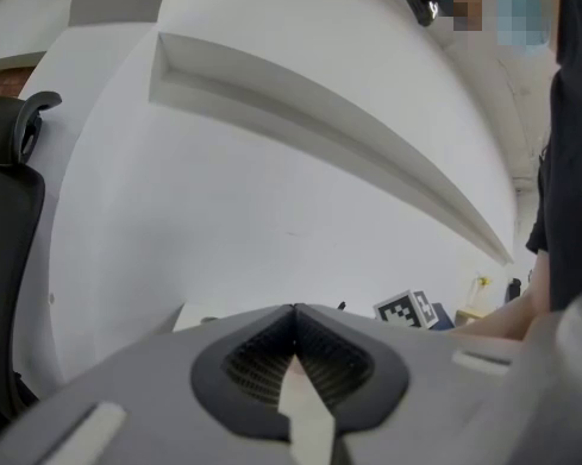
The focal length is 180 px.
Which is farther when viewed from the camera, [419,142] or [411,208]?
[411,208]

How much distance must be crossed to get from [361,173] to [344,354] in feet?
2.49

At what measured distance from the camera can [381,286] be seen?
0.77m

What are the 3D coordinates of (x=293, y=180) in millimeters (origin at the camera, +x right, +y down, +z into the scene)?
(9, -181, 603)

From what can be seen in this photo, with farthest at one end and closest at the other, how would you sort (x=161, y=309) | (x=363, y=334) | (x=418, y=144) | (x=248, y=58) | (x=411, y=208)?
(x=411, y=208) > (x=418, y=144) > (x=161, y=309) > (x=248, y=58) > (x=363, y=334)

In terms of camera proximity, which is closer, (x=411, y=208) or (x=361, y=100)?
(x=361, y=100)

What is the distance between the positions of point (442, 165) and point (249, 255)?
0.94m

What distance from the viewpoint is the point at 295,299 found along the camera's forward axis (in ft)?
2.03

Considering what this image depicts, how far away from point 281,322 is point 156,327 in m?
0.61

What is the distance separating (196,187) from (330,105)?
0.52 meters

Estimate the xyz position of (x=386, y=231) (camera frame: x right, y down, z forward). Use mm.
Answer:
(434, -1, 768)

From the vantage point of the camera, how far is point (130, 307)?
42.5 centimetres

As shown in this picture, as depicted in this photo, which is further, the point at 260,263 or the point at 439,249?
the point at 439,249

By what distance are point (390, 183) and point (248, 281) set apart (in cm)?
75.8

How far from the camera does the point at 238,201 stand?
541 mm

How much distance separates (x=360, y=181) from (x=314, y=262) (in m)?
0.39

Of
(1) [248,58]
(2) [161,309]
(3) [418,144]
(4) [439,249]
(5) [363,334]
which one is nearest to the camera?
(5) [363,334]

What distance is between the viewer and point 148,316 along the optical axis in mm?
446

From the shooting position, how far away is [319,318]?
91 mm

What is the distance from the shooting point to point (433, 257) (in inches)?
36.98

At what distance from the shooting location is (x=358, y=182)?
70.4 cm

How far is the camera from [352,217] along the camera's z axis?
697mm

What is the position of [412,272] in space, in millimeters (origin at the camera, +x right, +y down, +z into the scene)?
(649, 225, 857)
